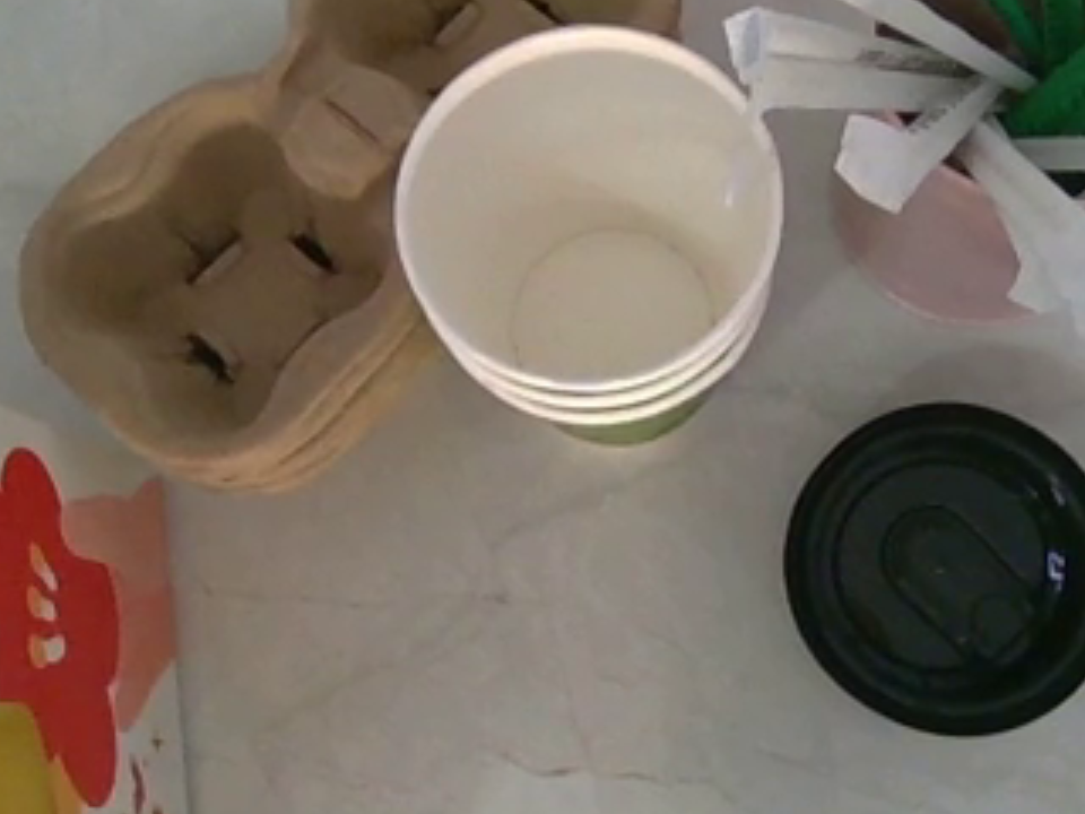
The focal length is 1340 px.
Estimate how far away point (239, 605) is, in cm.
42.8
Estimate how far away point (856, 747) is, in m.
0.396
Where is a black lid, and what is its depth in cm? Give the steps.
Location: (951, 537)
Edge pixels: (834, 451), (1073, 690)
Apparent size = sqrt((1073 - 834)**2 + (690 - 451)**2) = 338 px
Real size ~ 8.9 cm
Depth = focal length * real size / apparent size = 1340 * 8.9 / 338 = 35.3 cm
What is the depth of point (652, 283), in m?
0.406
